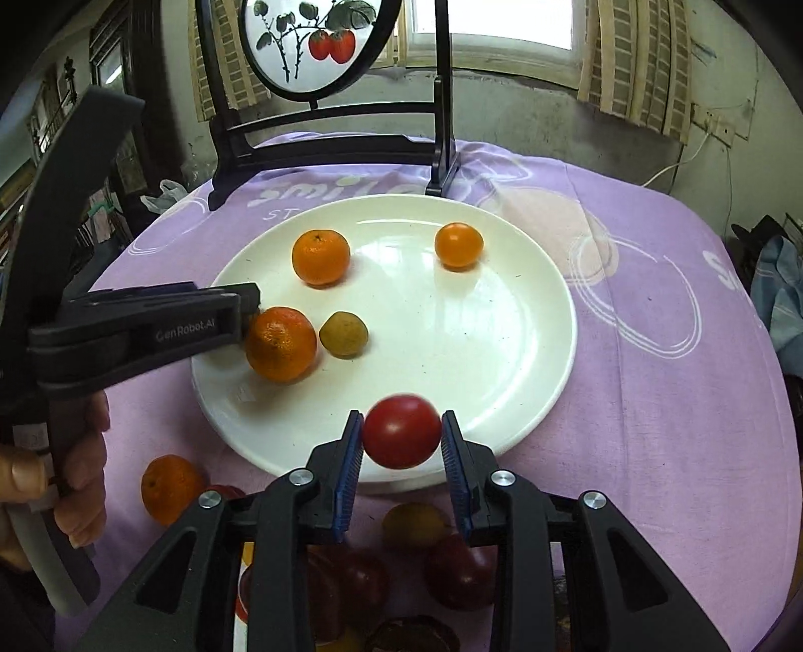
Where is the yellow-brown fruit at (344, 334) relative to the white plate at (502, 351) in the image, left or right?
left
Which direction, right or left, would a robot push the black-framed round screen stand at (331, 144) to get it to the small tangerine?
right
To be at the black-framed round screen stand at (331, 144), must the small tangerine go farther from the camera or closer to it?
farther
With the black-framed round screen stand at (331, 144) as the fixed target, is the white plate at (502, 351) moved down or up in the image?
up
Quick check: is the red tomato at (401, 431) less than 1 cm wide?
No.
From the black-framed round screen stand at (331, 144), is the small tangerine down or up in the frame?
down
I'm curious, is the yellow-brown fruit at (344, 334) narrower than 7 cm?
Yes.
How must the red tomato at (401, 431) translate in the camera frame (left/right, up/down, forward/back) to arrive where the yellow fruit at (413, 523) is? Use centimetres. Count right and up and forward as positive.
+0.5, -4.9, +1.6
